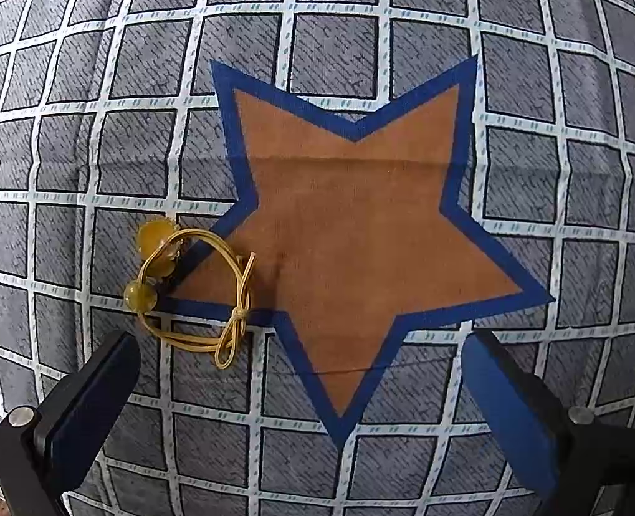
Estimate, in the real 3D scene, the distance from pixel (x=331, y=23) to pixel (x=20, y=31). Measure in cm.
A straight line from pixel (x=331, y=23) to pixel (x=20, y=31) would be 18.7 cm long.
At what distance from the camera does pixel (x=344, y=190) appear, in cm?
Relative to the camera, pixel (x=344, y=190) sits at a depth of 14.6 cm.
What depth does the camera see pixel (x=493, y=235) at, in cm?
From the viewpoint of this photo, pixel (x=493, y=235) is 14.6 cm away.
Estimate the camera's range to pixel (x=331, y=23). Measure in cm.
The distance between the lens and pixel (x=331, y=23) is 14.1 cm.
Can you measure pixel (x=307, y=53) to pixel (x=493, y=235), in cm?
The Euclidean distance from pixel (x=307, y=53) to pixel (x=493, y=235) measures 10.7 cm.
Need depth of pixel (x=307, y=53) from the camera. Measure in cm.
The camera is separated from pixel (x=307, y=53) by 14.3 cm.
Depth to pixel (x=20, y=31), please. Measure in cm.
The estimated depth of pixel (x=20, y=31) from the camera is 14.6 cm.
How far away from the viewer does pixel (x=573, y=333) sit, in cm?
Along the camera's viewing axis, pixel (x=573, y=333) is 14.7 cm out.
